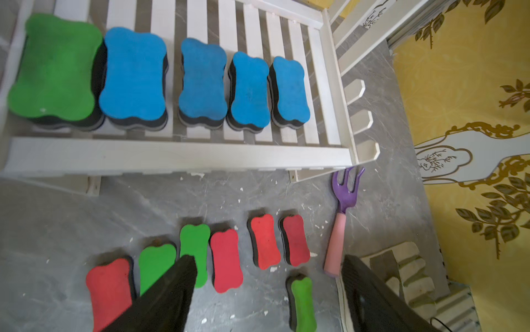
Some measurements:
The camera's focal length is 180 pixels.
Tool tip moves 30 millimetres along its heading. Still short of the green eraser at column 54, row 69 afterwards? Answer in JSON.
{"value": true}

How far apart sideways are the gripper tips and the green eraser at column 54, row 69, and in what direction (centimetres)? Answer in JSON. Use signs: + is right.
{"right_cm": -13.4}

